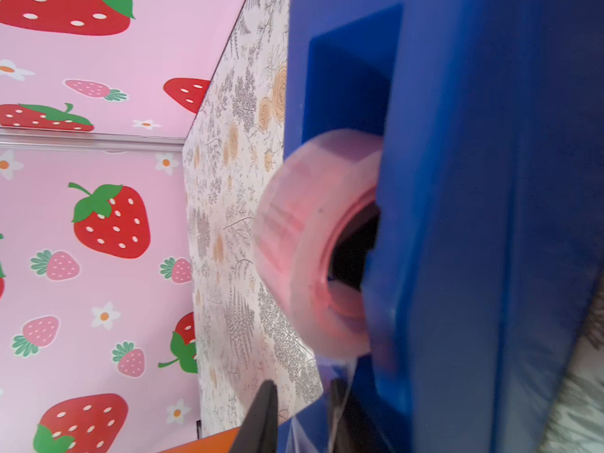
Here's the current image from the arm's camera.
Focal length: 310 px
How far into the scene is the spot at pixel 320,243, counting from the camera?
approx. 5.5 centimeters
At what distance from the camera does the spot at pixel 255,128 appear?
approx. 30.2 centimeters
which one is more distant the spot at pixel 151,187 or the spot at pixel 589,249
the spot at pixel 151,187
From the spot at pixel 261,408, how far is the spot at pixel 320,243?
approx. 5.1 centimeters
Of the spot at pixel 474,451 and the spot at pixel 218,7, which is a longer way from the camera?
the spot at pixel 218,7
Estimate how far from the lens the spot at pixel 261,408 is.
approx. 8.0 centimeters
